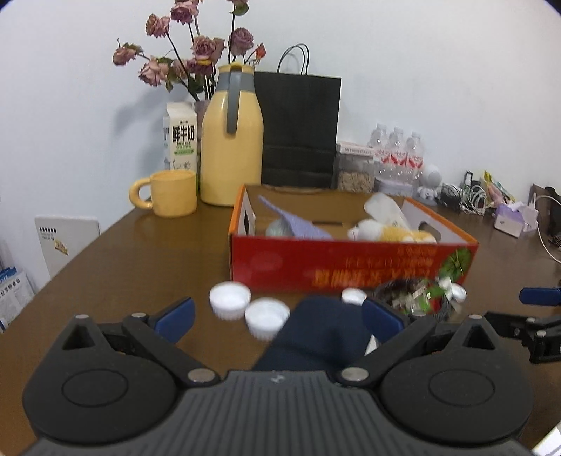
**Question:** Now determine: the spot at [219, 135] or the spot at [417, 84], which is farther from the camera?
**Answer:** spot at [417, 84]

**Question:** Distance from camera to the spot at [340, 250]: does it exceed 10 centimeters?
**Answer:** yep

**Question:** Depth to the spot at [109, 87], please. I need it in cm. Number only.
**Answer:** 65.4

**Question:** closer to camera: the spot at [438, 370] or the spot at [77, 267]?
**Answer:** spot at [438, 370]

